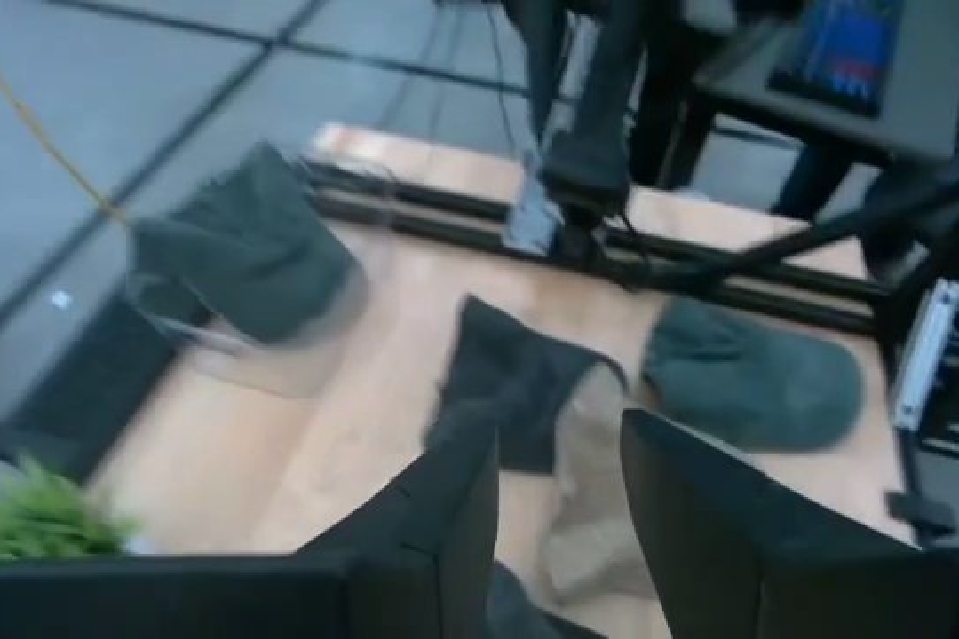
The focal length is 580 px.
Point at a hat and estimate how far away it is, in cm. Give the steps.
Position in the image: (757, 382)
Edges: (646, 353), (857, 416)
Size in the image = sqrt((857 - 646)^2 + (416 - 353)^2) = 220 px
Real size: about 21.0 cm
Distance from the camera = focal length * real size / size in the image = 580 * 21.0 / 220 = 55.4 cm
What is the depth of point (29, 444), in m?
0.49
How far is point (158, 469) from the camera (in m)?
0.51
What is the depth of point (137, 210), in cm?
185.4
